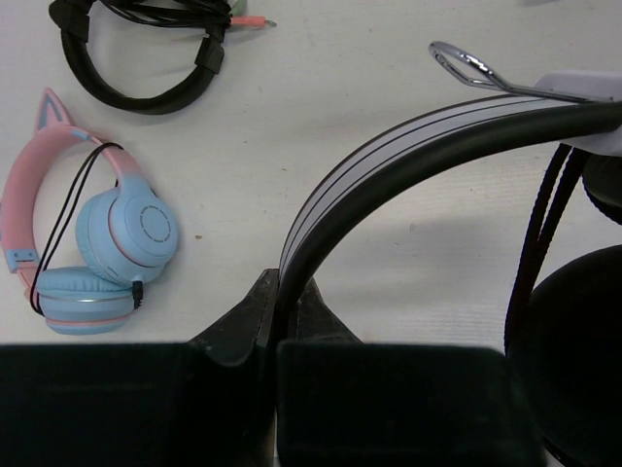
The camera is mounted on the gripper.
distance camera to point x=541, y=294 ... 16.9 centimeters
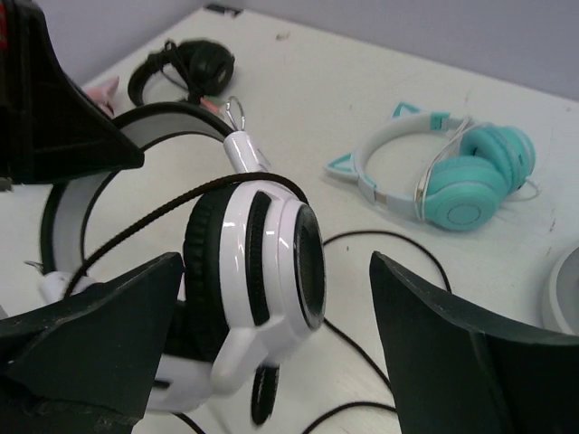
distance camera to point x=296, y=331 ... 16.8 centimeters
